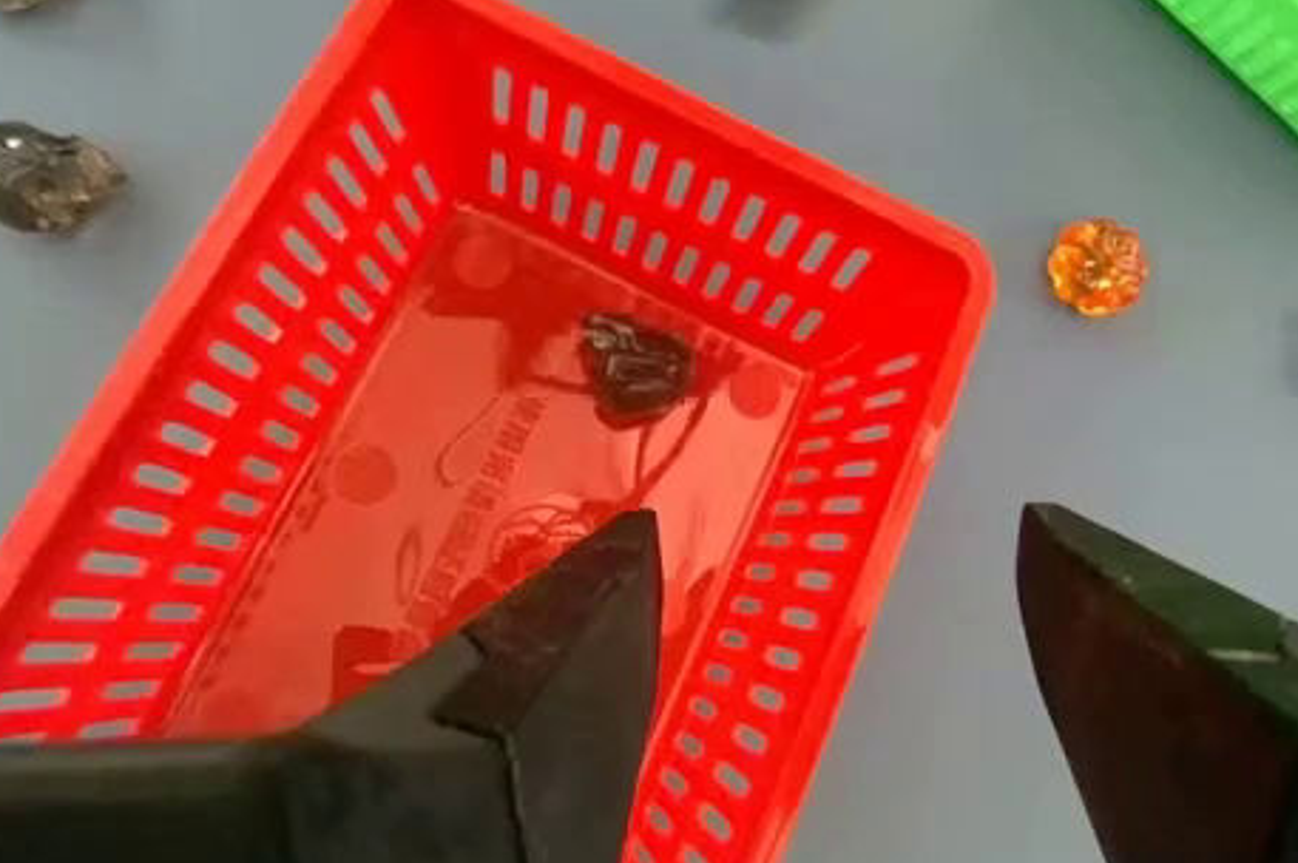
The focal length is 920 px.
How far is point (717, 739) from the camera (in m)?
0.160
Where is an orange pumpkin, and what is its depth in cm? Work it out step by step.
Position in the image: (1092, 265)
Endpoints: (1046, 268), (1146, 268)
Size in pixels = 1146 − 1046 = 100 px
Physical size ≈ 2.5 cm
Depth = focal length × physical size / size in pixels = 920 × 2.5 / 100 = 23.0 cm
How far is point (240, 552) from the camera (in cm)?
17.0
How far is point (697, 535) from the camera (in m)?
0.193
